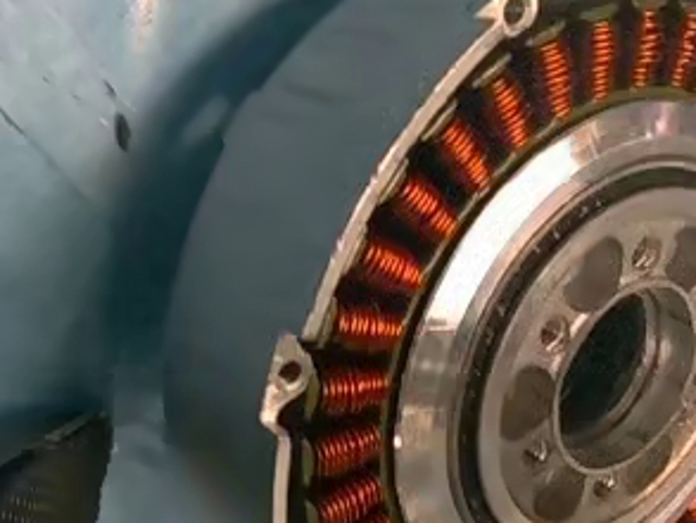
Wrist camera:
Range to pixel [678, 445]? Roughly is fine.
As far as I can tell, pixel [678, 445] is 11 centimetres from the camera.
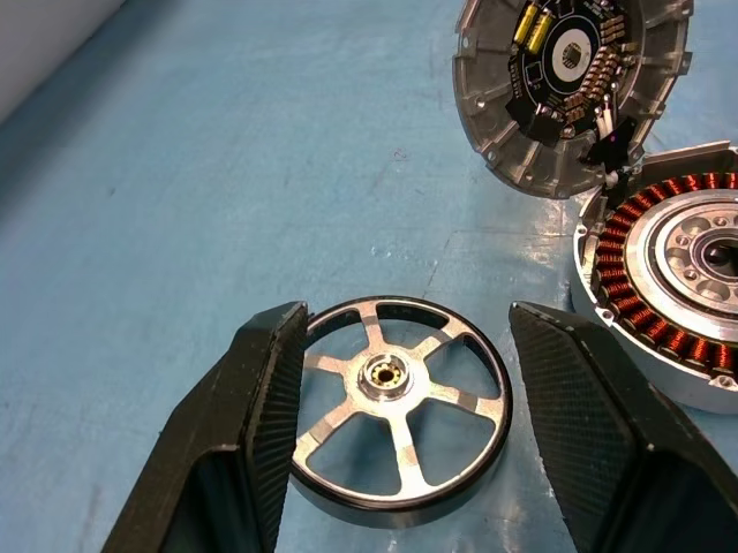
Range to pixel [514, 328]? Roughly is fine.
As far as I can tell, pixel [514, 328] is 12 centimetres from the camera.
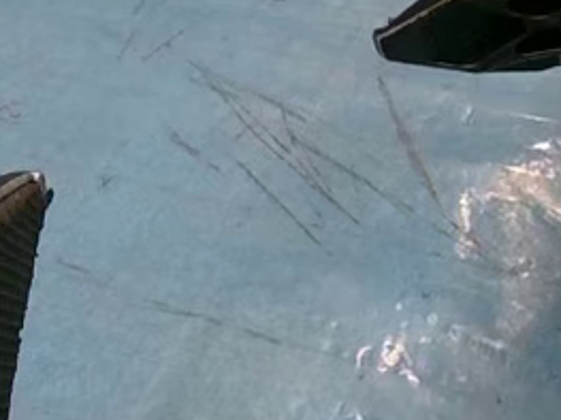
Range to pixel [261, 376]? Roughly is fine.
As far as I can tell, pixel [261, 376] is 17 centimetres from the camera.
